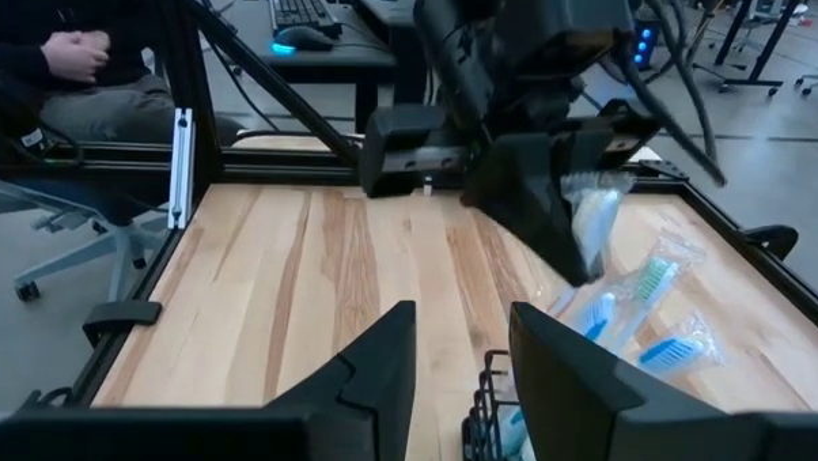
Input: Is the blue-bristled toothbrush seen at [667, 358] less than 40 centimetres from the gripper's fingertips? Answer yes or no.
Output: Yes
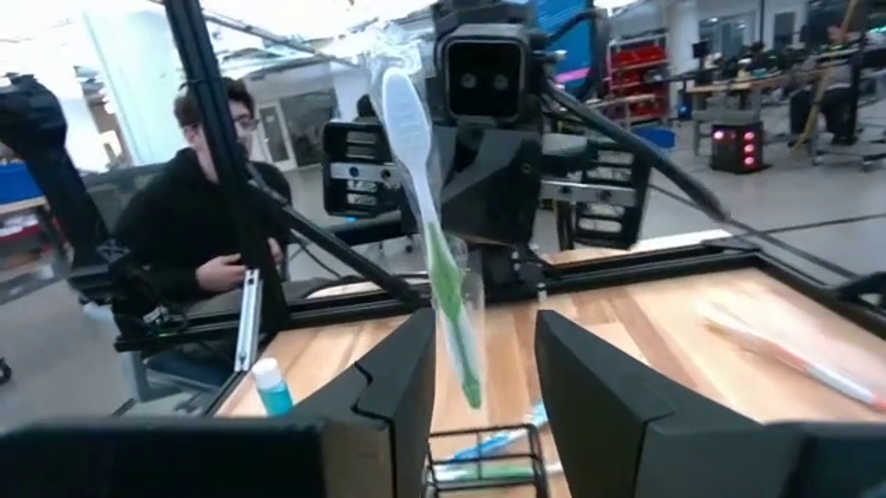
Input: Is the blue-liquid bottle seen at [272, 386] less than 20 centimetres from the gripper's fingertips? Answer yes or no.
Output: No
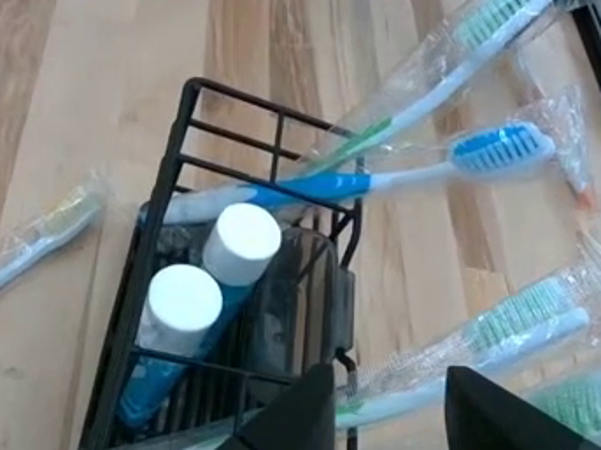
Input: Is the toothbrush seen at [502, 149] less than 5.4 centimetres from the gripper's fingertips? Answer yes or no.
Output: No
